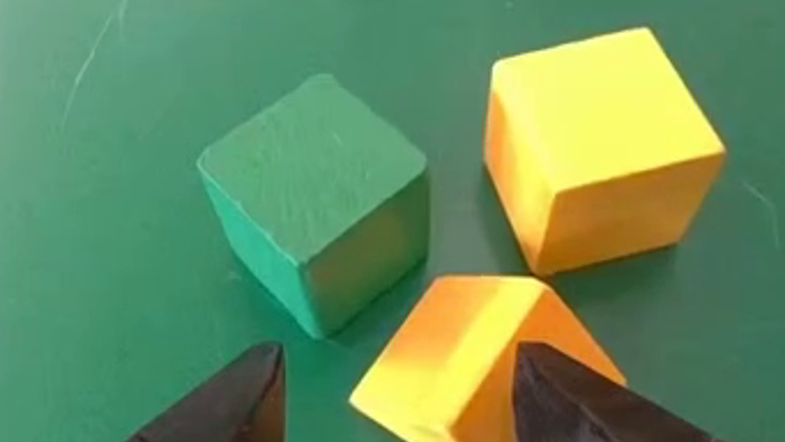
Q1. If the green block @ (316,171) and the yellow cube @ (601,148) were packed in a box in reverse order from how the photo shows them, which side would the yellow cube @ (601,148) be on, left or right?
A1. left

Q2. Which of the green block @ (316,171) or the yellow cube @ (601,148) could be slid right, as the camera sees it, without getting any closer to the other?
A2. the yellow cube

